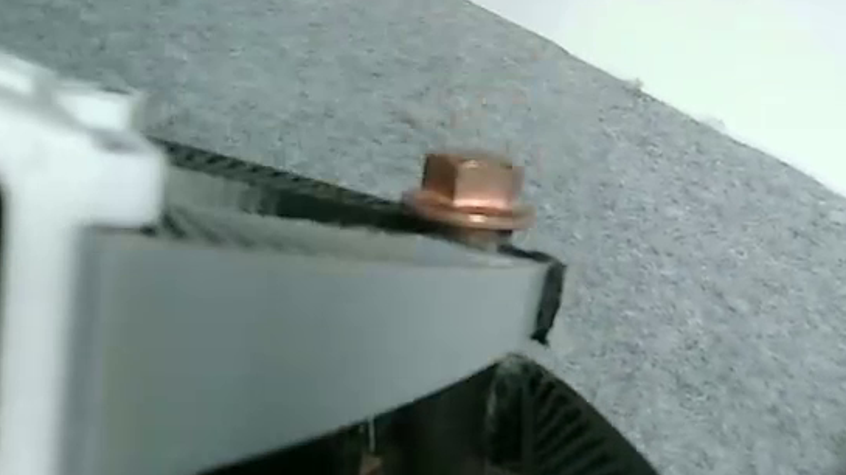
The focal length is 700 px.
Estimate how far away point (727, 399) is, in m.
0.280
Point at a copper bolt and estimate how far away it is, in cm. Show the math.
Location: (468, 190)
Edge pixels: (468, 152), (468, 228)
Apparent span = 228 - 152 = 76 px
Actual span ≈ 1.1 cm
Distance = focal length × actual span / apparent span = 700 × 1.1 / 76 = 10.1 cm
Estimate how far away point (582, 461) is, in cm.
9.7
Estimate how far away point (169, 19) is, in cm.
43.6
